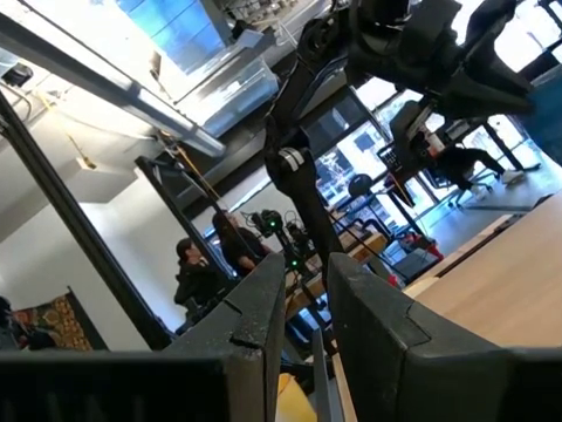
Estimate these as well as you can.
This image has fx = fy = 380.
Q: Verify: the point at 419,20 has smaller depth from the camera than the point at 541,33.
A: Yes
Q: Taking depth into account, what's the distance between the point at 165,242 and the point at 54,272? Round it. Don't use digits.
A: Ninety-six centimetres
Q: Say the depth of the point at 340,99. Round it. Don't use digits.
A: Three hundred eighty-seven centimetres
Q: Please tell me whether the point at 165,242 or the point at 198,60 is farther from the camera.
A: The point at 165,242
